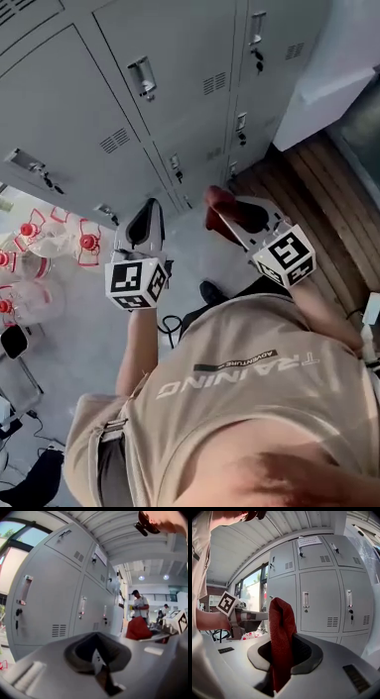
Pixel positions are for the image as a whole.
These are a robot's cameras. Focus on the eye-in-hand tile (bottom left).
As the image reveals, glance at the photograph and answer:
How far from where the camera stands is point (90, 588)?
38.5cm

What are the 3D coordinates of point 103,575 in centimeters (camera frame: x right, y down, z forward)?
(9.5, -30.3, 52.1)

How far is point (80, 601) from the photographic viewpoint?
328 millimetres

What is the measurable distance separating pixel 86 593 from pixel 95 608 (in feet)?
0.488

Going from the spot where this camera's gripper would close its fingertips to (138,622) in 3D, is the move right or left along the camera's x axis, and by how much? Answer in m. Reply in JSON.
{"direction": "right", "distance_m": 0.103}

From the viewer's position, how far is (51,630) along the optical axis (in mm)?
201

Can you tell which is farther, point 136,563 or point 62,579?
point 136,563

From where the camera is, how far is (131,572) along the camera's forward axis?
4.539m

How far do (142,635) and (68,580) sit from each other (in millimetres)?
364

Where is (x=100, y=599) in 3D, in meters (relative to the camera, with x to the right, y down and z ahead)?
(0.061, -0.045, 0.496)

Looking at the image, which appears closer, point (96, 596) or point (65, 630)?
point (65, 630)

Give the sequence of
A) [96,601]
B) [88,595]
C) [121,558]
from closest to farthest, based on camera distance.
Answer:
[88,595], [96,601], [121,558]

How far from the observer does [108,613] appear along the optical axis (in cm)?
63.7

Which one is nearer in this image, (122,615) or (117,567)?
(122,615)

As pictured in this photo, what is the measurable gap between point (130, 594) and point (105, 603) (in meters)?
7.044

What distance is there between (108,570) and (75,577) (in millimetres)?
511

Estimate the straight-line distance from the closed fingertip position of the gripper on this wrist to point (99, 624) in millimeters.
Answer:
399

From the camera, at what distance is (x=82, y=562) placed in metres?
0.316

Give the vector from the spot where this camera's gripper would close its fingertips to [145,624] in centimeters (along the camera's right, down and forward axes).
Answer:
(11.9, -0.4, -0.4)

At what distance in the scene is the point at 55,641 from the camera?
0.680ft

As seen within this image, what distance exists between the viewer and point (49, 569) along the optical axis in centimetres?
18.0

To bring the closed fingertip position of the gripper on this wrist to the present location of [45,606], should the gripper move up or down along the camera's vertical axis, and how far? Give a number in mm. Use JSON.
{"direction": "up", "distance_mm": 45}

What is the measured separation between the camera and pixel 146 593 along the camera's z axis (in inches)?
183.80

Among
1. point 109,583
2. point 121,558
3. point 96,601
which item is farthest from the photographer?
point 121,558

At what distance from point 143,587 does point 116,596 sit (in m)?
6.993

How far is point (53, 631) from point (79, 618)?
15.8cm

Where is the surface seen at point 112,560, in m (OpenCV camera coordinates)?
(0.556, -1.372, 1.359)
